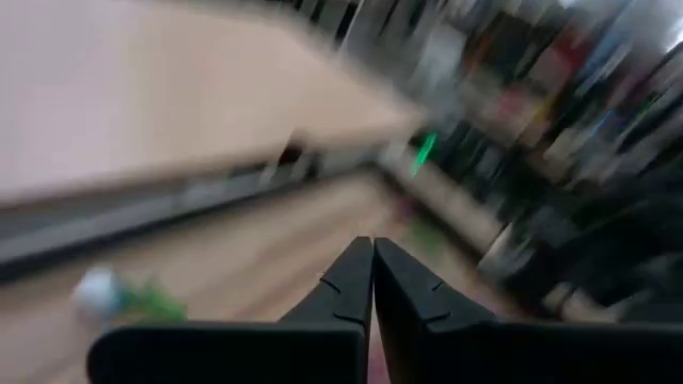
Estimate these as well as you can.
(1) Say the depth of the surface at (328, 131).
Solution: 747 millimeters
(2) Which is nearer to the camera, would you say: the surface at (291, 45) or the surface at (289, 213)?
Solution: The surface at (289, 213)
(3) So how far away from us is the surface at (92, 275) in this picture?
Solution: 305 millimeters
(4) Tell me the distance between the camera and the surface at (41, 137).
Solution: 429 millimeters
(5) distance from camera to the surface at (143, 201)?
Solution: 418 millimeters
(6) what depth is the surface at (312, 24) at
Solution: 3388 millimeters
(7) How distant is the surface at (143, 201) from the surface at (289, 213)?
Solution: 189 millimeters
